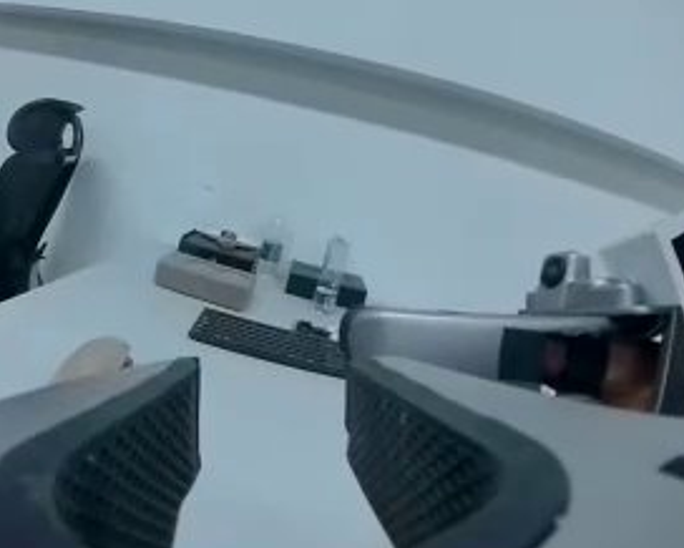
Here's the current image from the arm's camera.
So how far is the case located at (x=89, y=358) from the spot at pixel (x=592, y=109)? Reply in plain English. ~1419 millimetres
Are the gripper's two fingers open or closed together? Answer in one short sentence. The gripper's fingers are open, with a gap between them.
How far off is the spot at pixel (x=303, y=237) from whoever took this picture? Reply in plain English. It's 1249 millimetres away.
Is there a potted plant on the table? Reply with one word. No
What's the camera's distance to the case located at (x=89, y=358)? Reply in plain English. That's 460 millimetres.
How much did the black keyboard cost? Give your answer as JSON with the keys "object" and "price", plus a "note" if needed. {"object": "black keyboard", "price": null, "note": "The price can't be told from the photo."}
how far apart the spot at pixel (x=463, y=6) and the spot at pixel (x=235, y=493)
Reply in plain English. Somewhere around 1266 millimetres.
